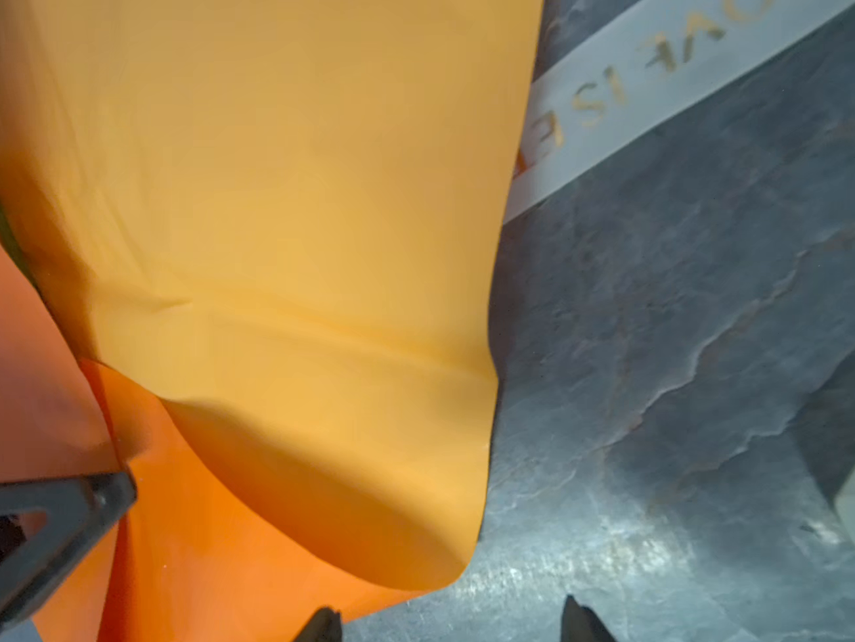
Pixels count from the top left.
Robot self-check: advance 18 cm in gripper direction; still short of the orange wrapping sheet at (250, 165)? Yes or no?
no
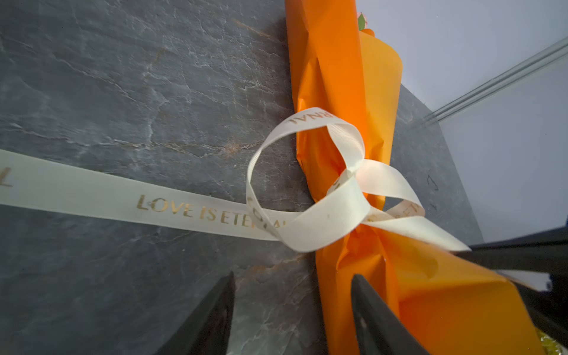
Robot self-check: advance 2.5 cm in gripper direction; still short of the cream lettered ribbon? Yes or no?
yes
